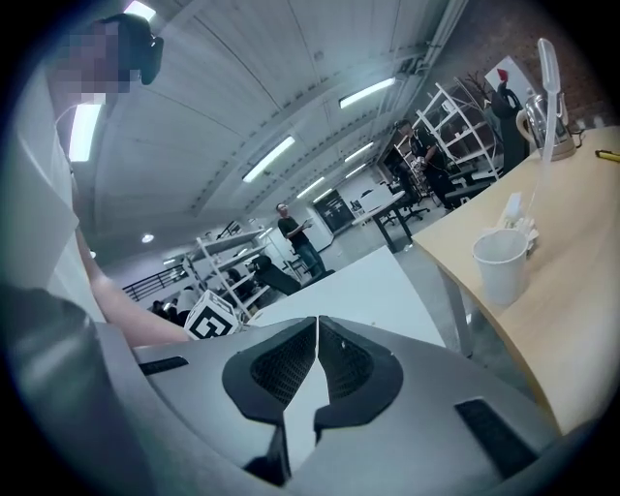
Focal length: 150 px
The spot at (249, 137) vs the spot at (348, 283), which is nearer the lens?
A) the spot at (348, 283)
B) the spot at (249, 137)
A
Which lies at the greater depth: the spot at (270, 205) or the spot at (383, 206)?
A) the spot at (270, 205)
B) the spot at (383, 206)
A
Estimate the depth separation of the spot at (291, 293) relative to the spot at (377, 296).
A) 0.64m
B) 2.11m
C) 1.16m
C
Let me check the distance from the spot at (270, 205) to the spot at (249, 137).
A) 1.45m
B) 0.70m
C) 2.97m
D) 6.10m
C
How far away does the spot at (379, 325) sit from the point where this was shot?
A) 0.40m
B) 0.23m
B
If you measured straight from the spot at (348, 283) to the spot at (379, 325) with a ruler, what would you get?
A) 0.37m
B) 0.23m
B
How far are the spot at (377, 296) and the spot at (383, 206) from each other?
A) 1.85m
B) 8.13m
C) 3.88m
A
